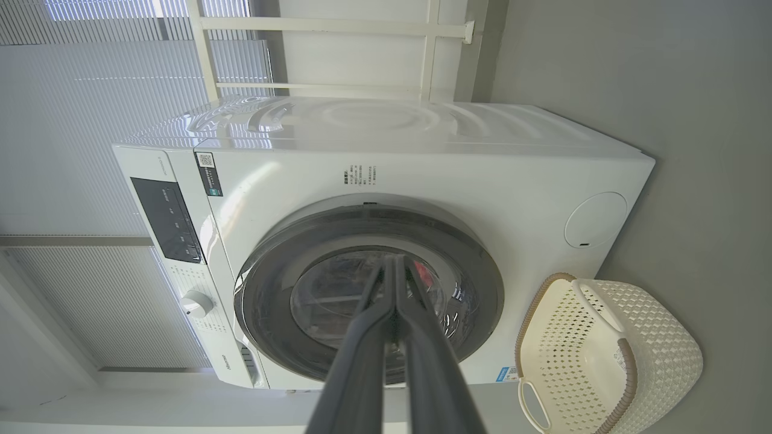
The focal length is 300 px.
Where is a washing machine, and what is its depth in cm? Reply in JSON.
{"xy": [291, 187], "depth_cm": 40.1}
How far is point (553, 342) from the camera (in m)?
0.577
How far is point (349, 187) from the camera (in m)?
0.405
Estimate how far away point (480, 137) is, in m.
0.443
